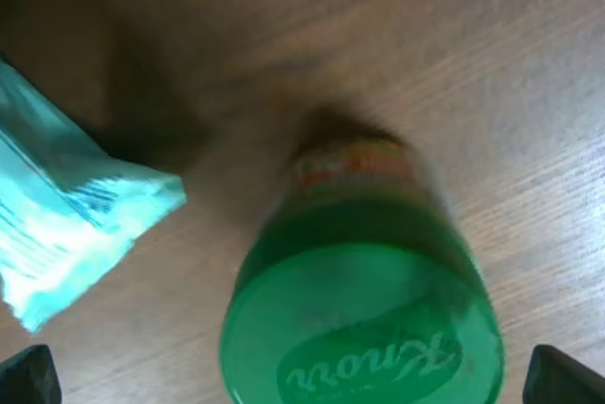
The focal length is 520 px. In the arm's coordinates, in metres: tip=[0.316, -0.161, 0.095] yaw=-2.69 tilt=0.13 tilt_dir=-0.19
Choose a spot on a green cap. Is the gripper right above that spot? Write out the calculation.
Green cap: pixel (364, 345)
Spot straight below the gripper: (303, 306)
Error right in the image ≈ 0.014 m
Error up in the image ≈ -0.010 m
Image right, in the arm's axes = (cos(yaw), sin(yaw)) = (cos(-2.69), sin(-2.69)) = (-0.900, -0.436)
Image up, in the arm's axes = (-sin(yaw), cos(yaw)) = (0.436, -0.900)
Move = error right × image right + error up × image up = 0.014 × (-0.900, -0.436) + (-0.010) × (0.436, -0.900) = (-0.017, 0.003) m
Target = tip + move = (0.316, -0.161) + (-0.017, 0.003) = (0.299, -0.158) m
Distance to move = √((-0.017)² + 0.003²) = 0.017 m
Lined up (within 0.02 m)? 0.017 < 0.02, so yes
